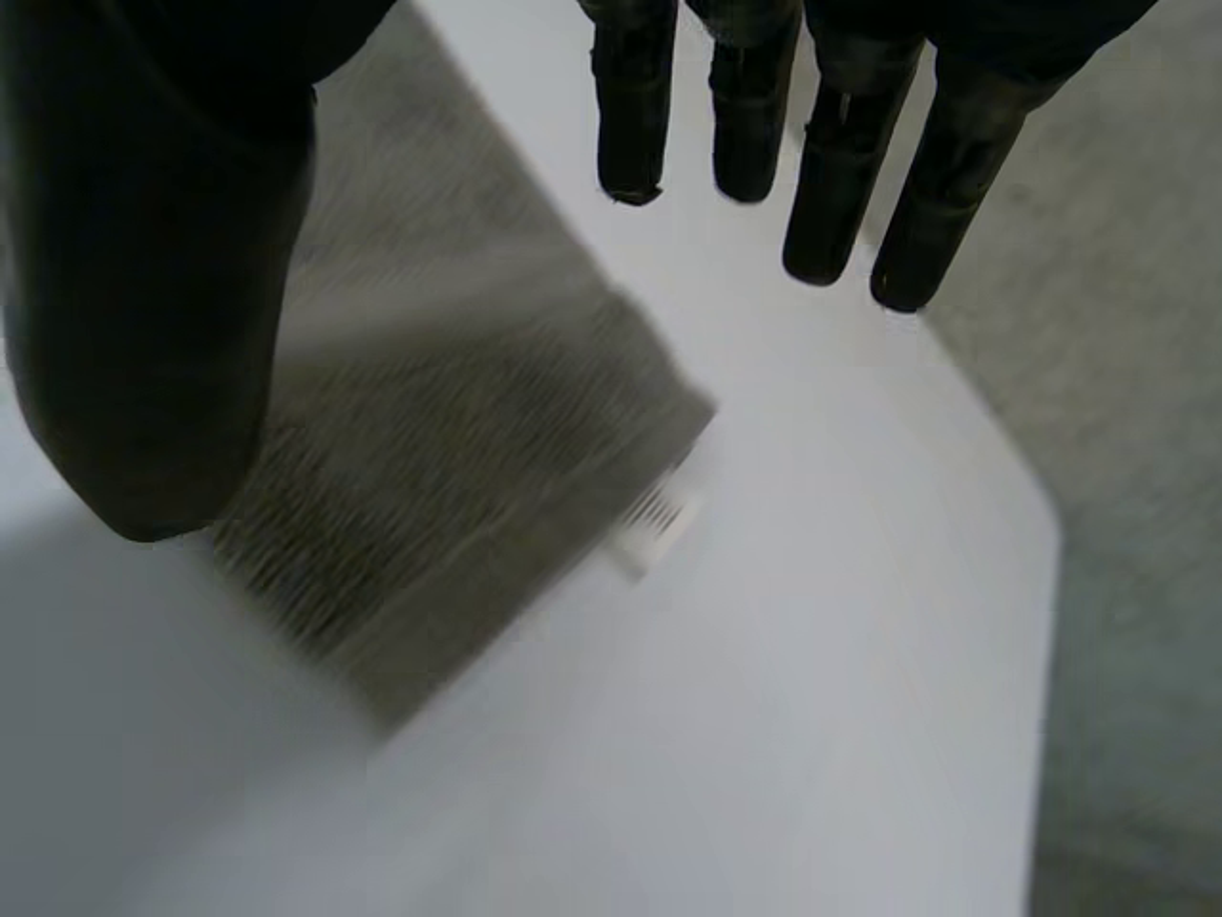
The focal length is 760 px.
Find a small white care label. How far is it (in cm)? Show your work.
Location: (659, 516)
Edge pixels: (634, 503), (675, 543)
Apparent span = √((675 − 634)² + (543 − 503)²) = 57 px
Physical span ≈ 2.1 cm
Distance = focal length × physical span / apparent span = 760 × 2.1 / 57 = 28.0 cm
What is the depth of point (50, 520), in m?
0.152
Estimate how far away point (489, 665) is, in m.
0.204
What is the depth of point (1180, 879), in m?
0.693
